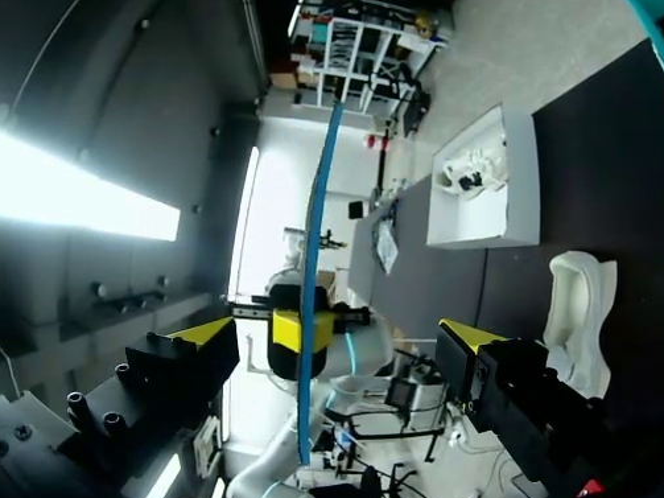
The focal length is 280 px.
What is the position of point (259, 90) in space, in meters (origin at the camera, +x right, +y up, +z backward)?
(-1.442, 3.046, -4.680)

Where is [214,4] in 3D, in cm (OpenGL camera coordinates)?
(-159.6, 314.5, -235.7)

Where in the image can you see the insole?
(313,258)

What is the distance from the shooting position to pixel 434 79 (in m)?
2.918

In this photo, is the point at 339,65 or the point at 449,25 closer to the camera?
the point at 449,25

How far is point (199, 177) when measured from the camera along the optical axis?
443.6 centimetres

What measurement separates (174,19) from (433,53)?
3535mm

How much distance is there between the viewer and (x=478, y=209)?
698 mm

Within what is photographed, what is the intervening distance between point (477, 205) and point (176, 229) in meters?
2.461

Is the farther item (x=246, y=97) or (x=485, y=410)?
(x=246, y=97)

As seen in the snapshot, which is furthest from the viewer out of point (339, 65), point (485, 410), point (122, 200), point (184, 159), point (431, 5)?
point (184, 159)

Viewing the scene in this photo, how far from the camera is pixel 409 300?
115.9 centimetres

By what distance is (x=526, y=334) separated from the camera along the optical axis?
0.448m

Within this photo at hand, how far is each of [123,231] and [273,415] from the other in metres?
4.538

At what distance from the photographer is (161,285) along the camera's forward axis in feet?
11.991

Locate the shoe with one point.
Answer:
(581, 312)

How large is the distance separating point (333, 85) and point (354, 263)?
11.380 ft

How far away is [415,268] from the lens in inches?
45.17

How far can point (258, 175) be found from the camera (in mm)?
4928
